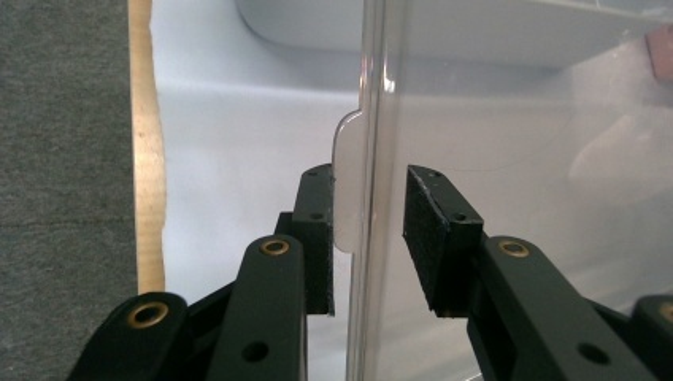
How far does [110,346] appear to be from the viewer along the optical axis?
51 mm

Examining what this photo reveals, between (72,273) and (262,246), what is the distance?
2.735 feet

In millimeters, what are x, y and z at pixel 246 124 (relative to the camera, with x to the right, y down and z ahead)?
(-48, -35, 187)

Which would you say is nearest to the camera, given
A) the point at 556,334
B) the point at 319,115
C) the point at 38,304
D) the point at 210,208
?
the point at 556,334

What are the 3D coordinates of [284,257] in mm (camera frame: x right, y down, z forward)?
(-10, 14, 68)

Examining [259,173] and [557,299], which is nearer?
[557,299]

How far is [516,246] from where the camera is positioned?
0.243ft

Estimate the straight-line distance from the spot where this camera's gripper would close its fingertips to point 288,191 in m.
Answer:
0.085

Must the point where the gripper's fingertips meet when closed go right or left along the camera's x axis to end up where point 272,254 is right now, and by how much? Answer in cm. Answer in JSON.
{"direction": "left", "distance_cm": 2.3}

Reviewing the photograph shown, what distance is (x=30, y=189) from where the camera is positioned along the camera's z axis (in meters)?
0.696

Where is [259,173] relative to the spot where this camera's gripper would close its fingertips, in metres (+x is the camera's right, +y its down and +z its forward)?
(-0.051, -0.015, 0.073)

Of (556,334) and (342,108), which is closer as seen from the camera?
(556,334)

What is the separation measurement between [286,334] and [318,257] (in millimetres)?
29

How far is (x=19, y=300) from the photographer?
0.666 m

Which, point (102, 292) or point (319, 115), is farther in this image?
point (102, 292)

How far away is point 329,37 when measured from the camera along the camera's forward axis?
0.699 feet

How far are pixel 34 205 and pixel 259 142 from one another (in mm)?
765

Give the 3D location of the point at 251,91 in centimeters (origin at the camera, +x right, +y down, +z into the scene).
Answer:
(-4.6, -5.5, 19.1)

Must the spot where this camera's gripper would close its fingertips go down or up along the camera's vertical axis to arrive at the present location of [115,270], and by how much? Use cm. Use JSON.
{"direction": "down", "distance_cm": 16.6}

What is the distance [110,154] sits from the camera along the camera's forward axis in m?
0.758

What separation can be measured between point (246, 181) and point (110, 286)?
0.719m

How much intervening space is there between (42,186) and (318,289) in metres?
0.867

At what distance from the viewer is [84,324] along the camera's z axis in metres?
0.697

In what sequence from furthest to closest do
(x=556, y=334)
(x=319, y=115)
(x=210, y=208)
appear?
(x=319, y=115)
(x=210, y=208)
(x=556, y=334)

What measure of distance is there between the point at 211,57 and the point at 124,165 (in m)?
0.705

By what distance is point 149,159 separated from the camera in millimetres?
179

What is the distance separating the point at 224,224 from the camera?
17.4 centimetres
